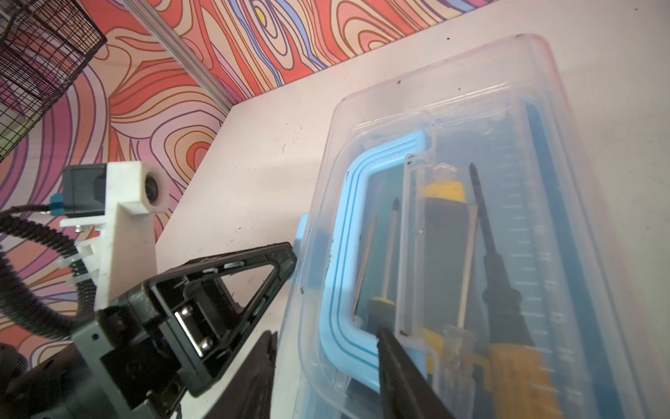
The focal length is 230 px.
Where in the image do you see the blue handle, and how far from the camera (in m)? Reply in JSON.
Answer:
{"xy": [337, 236], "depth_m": 0.145}

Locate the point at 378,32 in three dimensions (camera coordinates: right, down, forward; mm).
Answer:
(114, -329, 465)

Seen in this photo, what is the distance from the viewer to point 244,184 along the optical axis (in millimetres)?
467

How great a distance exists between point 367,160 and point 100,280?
0.17 m

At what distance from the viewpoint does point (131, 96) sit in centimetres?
56.1

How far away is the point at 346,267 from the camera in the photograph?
0.448 ft

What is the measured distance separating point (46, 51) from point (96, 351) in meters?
0.60

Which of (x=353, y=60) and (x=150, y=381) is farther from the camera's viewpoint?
(x=353, y=60)

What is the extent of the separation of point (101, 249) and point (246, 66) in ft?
2.07

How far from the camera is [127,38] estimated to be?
0.55 m

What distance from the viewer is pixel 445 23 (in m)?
0.38

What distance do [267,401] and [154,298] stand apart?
8.6 cm

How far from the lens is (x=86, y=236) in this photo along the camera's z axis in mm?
153

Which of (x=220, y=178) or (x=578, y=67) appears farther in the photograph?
(x=220, y=178)

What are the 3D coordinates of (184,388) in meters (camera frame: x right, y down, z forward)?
(-0.079, 0.096, 0.134)

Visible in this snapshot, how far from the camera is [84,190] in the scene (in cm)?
14.0

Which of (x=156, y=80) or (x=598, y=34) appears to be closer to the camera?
(x=598, y=34)

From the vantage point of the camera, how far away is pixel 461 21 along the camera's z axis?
36.6 cm
